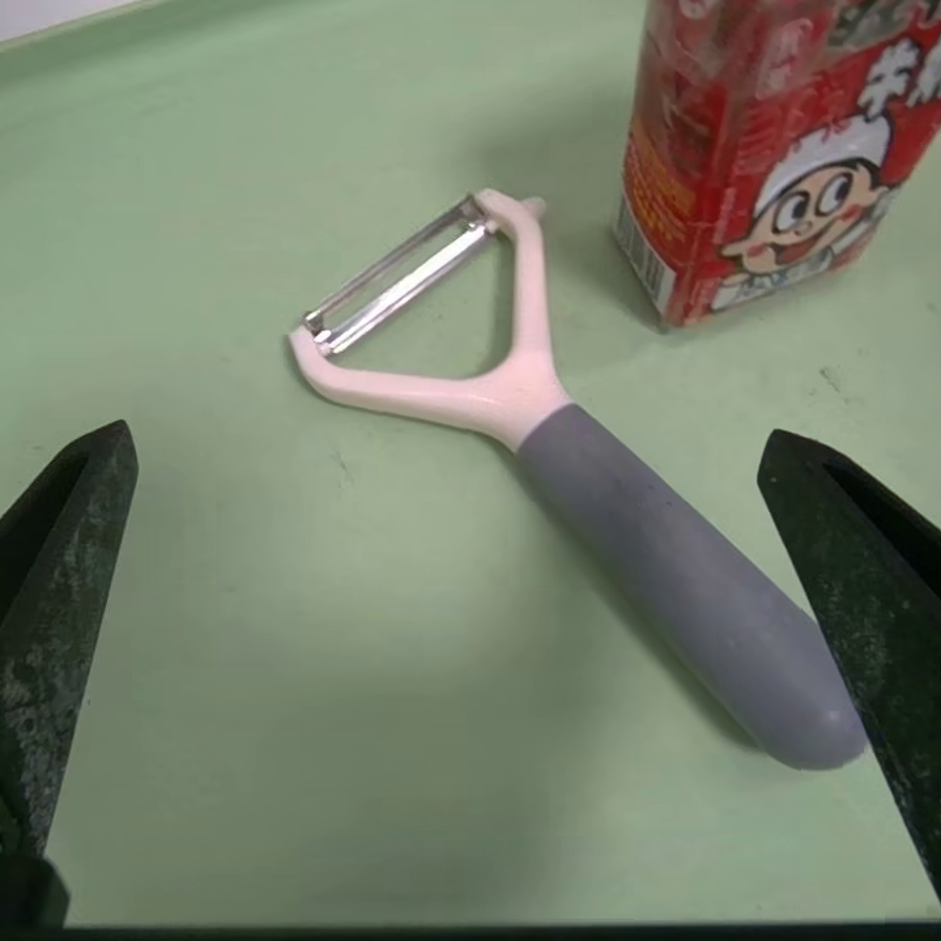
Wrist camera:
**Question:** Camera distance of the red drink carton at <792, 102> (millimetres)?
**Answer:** 137 millimetres

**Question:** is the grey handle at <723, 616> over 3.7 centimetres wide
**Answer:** no

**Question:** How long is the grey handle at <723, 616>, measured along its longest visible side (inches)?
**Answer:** 3.3 inches

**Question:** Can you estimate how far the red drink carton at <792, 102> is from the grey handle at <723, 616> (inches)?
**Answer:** 3.6 inches

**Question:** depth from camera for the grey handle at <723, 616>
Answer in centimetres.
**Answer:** 15.8 centimetres

